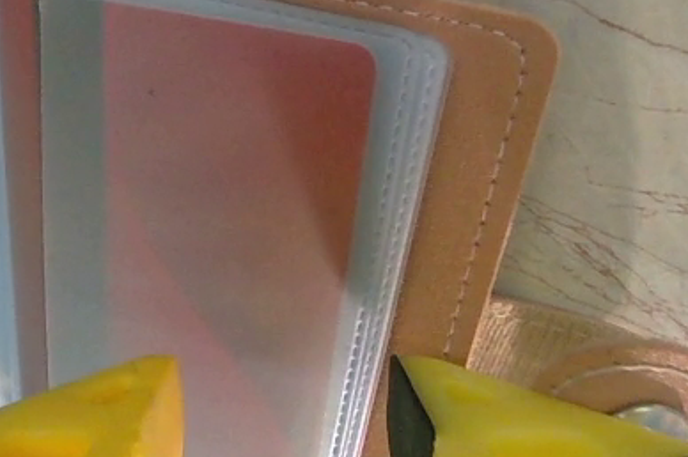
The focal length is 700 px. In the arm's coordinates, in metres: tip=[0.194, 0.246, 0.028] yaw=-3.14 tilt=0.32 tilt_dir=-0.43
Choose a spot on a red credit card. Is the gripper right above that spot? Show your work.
Red credit card: at (233, 201)
Spot straight below the gripper: (309, 341)
Offset right in the picture ≈ -0.011 m
Offset up in the picture ≈ 0.022 m
Picture right, in the arm's axes = (cos(yaw), sin(yaw)) = (cos(-3.14), sin(-3.14)) = (-1.000, -0.002)
Picture up, in the arm's axes = (-sin(yaw), cos(yaw)) = (0.002, -1.000)
Move = offset right · picture right + offset up · picture up = -0.011 · (-1.000, -0.002) + 0.022 · (0.002, -1.000) = (0.011, -0.022) m
New position = tip + move = (0.194, 0.246) + (0.011, -0.022) = (0.205, 0.224) m
Distance to move = √(0.011² + (-0.022)²) = 0.025 m
Lined up (within 0.02 m)? 0.025 ≥ 0.02, so no
